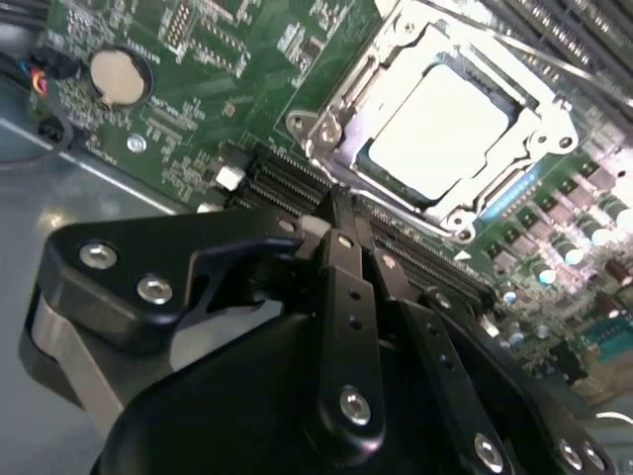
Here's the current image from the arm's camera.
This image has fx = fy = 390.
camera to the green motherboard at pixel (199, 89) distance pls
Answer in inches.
6.0 inches
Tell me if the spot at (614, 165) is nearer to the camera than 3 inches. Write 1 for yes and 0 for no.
0
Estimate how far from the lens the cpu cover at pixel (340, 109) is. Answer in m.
0.150 meters
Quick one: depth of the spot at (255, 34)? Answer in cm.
14.2 centimeters
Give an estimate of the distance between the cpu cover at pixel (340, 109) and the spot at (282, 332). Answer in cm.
9.9 centimeters
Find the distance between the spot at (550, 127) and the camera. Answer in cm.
15.3 centimeters
